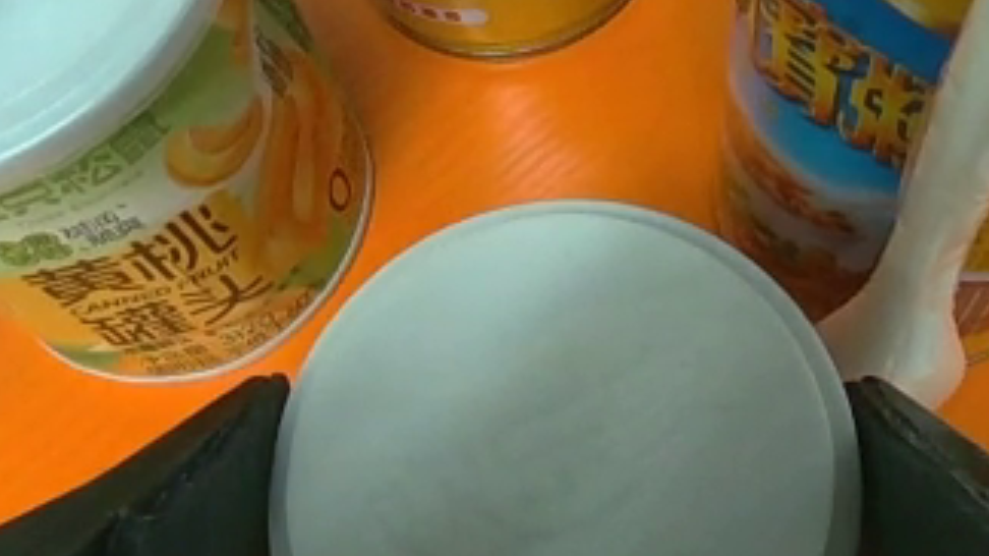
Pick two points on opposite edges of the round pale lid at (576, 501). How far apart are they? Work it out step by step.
Physical size ≈ 6.0 cm
Edge pixels: (276, 501), (856, 501)
Size in the image = 856 - 276 = 580 px
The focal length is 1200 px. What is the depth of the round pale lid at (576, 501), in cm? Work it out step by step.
Depth = focal length · physical size / size in the image = 1200 · 6.0 / 580 = 12.4 cm
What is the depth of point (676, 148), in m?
0.227
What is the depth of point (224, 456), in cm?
11.3
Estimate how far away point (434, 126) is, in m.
0.233
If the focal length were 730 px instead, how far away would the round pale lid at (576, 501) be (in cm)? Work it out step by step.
Depth = focal length · physical size / size in the image = 730 · 6.0 / 580 = 7.6 cm
